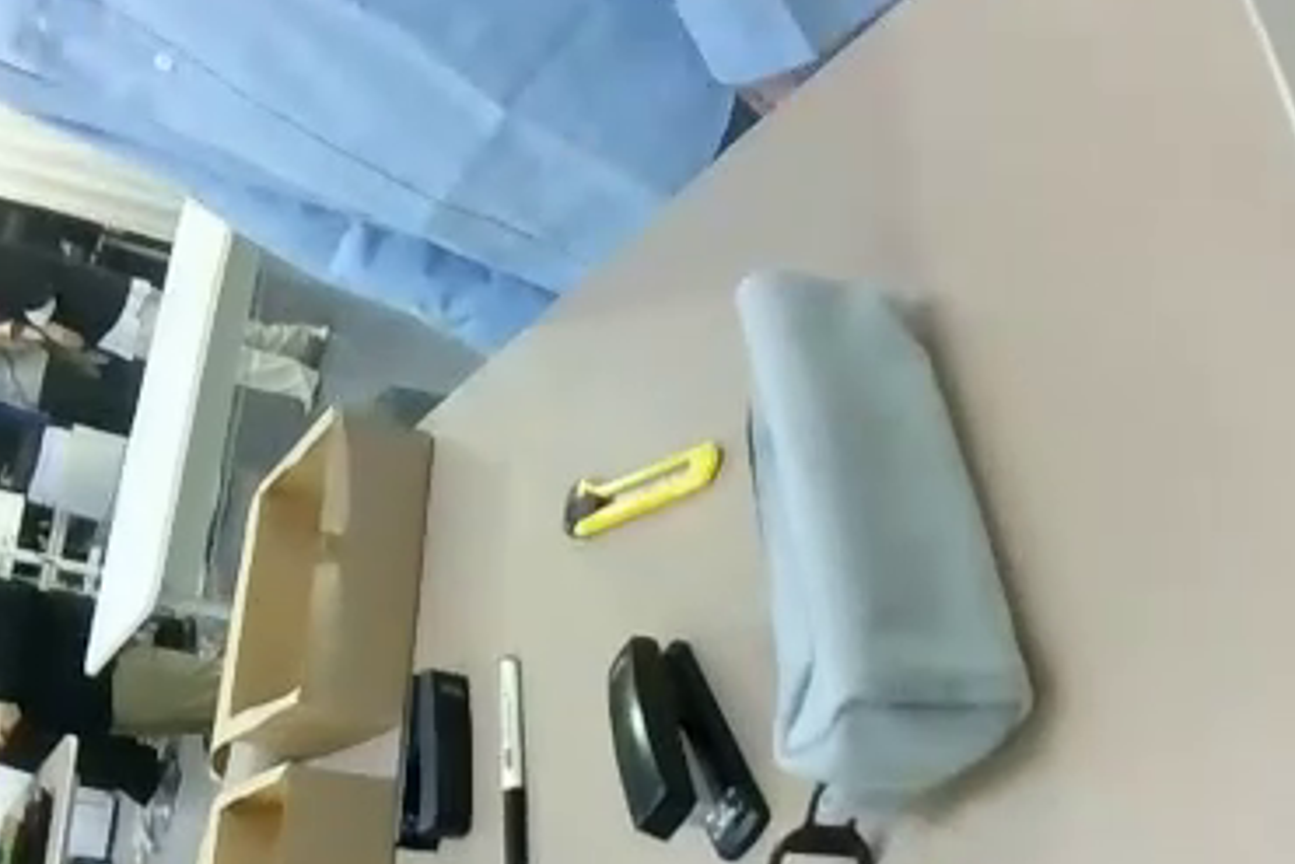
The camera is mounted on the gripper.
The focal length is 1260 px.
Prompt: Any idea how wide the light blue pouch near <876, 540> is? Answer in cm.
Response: Approximately 8.3 centimetres

